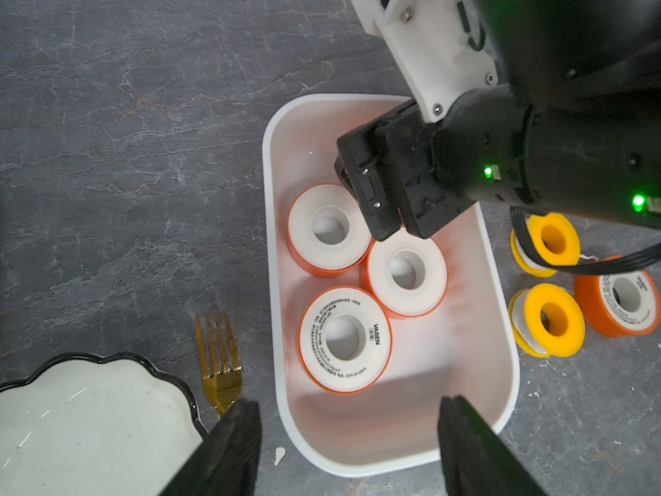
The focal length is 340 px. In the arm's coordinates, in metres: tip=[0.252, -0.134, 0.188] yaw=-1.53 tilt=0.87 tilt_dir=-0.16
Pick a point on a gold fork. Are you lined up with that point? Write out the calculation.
Gold fork: at (220, 374)
Going straight down, the gripper lands at: (294, 380)
Error right in the picture ≈ -0.053 m
Error up in the picture ≈ 0.005 m
Picture right, in the arm's axes = (cos(yaw), sin(yaw)) = (cos(-1.53), sin(-1.53)) = (0.041, -0.999)
Picture up, in the arm's axes = (-sin(yaw), cos(yaw)) = (0.999, 0.041)
Move = error right · picture right + error up · picture up = -0.053 · (0.041, -0.999) + 0.005 · (0.999, 0.041) = (0.003, 0.053) m
Target = tip + move = (0.252, -0.134) + (0.003, 0.053) = (0.255, -0.081) m
Length of the move = √(0.003² + 0.053²) = 0.053 m
Lined up (within 0.02 m)? 0.053 ≥ 0.02, so no
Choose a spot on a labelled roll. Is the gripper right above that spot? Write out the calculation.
Labelled roll: at (343, 335)
Going straight down, the gripper lands at: (294, 380)
Error right in the picture ≈ 0.033 m
Error up in the picture ≈ 0.030 m
Picture right, in the arm's axes = (cos(yaw), sin(yaw)) = (cos(-1.53), sin(-1.53)) = (0.041, -0.999)
Picture up, in the arm's axes = (-sin(yaw), cos(yaw)) = (0.999, 0.041)
Move = error right · picture right + error up · picture up = 0.033 · (0.041, -0.999) + 0.030 · (0.999, 0.041) = (0.031, -0.032) m
Target = tip + move = (0.252, -0.134) + (0.031, -0.032) = (0.283, -0.166) m
Length of the move = √(0.031² + (-0.032)²) = 0.045 m
Lined up (within 0.02 m)? 0.045 ≥ 0.02, so no
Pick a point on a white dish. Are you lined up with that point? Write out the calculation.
White dish: at (77, 442)
Going straight down, the gripper lands at: (294, 380)
Error right in the picture ≈ -0.134 m
Error up in the picture ≈ -0.032 m
Picture right, in the arm's axes = (cos(yaw), sin(yaw)) = (cos(-1.53), sin(-1.53)) = (0.041, -0.999)
Picture up, in the arm's axes = (-sin(yaw), cos(yaw)) = (0.999, 0.041)
Move = error right · picture right + error up · picture up = -0.134 · (0.041, -0.999) + (-0.032) · (0.999, 0.041) = (-0.037, 0.133) m
Target = tip + move = (0.252, -0.134) + (-0.037, 0.133) = (0.215, -0.001) m
Length of the move = √((-0.037)² + 0.133²) = 0.138 m
Lined up (within 0.02 m)? 0.138 ≥ 0.02, so no
